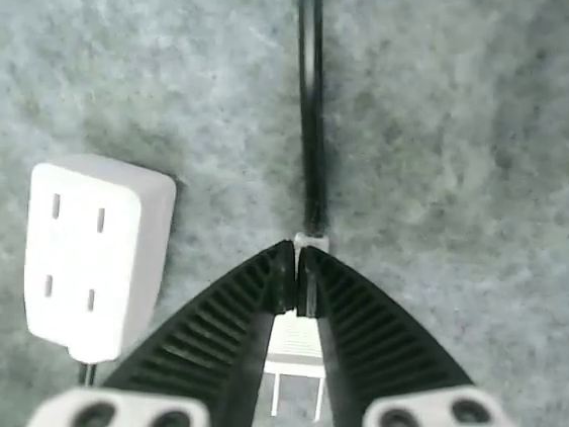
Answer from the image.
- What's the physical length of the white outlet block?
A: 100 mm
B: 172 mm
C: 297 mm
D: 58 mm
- D: 58 mm
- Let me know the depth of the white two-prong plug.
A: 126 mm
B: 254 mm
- A: 126 mm
